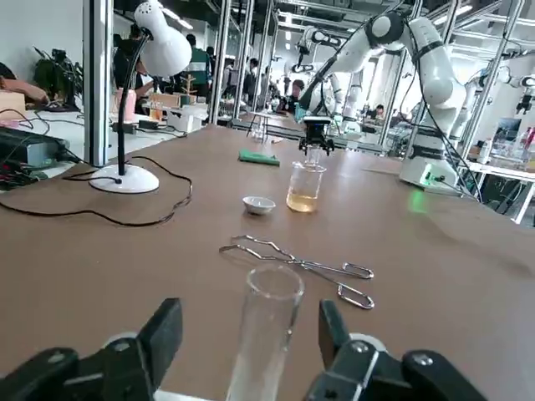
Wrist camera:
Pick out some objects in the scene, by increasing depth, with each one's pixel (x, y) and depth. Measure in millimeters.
clear glass cylinder: [275, 293], 102 mm
metal crucible tongs: [354, 296], 429 mm
small white bowl: [253, 205], 641 mm
white desk lamp: [165, 53], 667 mm
clear glass cylinder: [305, 182], 711 mm

